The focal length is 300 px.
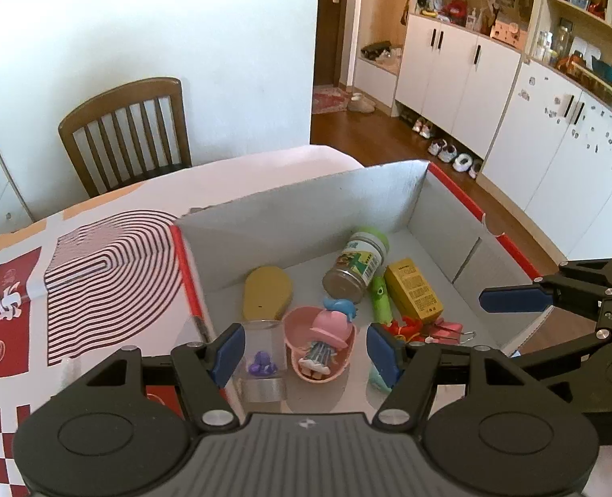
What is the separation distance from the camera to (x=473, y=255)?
0.951ft

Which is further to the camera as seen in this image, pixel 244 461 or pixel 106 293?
pixel 106 293

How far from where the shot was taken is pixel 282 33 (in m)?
0.91

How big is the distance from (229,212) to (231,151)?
1.04 metres

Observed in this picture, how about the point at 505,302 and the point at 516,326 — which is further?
the point at 516,326

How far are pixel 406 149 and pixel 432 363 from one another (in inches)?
88.72

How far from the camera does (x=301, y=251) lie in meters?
0.33

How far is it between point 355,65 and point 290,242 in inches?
115.10

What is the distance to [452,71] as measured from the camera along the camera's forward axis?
163.0cm

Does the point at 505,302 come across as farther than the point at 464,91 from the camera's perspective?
No

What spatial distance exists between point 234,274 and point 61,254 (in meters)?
0.28

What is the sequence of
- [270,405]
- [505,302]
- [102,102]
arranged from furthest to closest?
[102,102], [270,405], [505,302]

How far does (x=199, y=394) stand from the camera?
2.63 inches

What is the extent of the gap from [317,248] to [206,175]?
0.24m

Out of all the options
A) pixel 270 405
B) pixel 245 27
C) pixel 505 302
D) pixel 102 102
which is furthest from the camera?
pixel 245 27

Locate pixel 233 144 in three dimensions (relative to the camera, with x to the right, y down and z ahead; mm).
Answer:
(-299, -435, 1172)

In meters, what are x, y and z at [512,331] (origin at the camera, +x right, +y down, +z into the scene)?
(0.219, 0.087, 0.255)

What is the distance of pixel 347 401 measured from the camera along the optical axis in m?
0.25

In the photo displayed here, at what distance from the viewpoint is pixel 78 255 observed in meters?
0.33

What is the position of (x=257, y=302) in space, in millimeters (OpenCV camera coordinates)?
(-47, 53, 290)

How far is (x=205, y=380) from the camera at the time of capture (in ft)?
0.25

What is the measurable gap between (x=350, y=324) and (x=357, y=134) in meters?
2.17

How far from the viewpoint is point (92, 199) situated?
0.41 m
